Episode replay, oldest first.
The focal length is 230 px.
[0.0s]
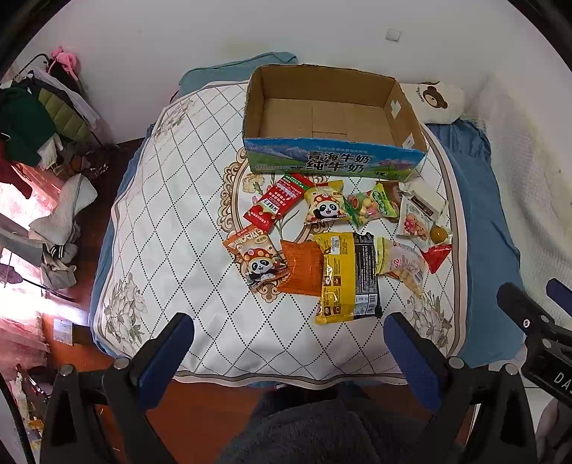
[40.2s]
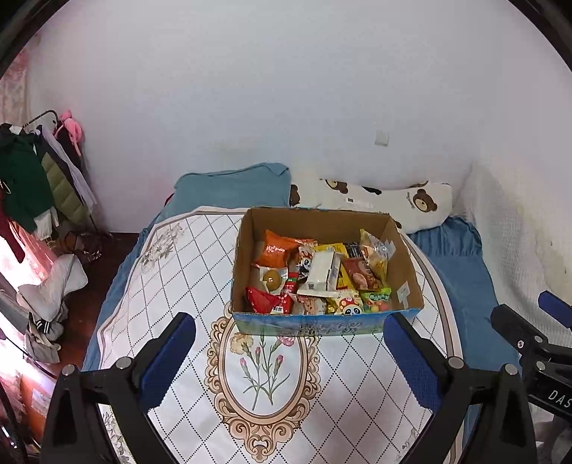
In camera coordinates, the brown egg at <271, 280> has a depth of 45 cm.
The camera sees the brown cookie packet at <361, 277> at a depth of 43 cm.
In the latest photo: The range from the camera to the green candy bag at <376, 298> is 41 cm.
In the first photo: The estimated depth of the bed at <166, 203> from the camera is 41 cm.
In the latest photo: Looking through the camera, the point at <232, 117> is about 112 cm away.
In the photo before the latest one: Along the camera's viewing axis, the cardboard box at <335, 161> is 39 cm out.
